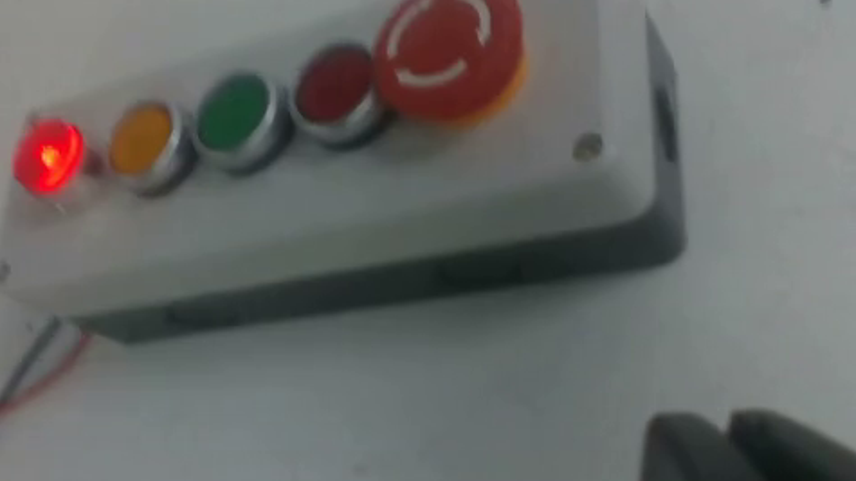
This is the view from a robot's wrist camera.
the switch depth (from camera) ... 33 cm
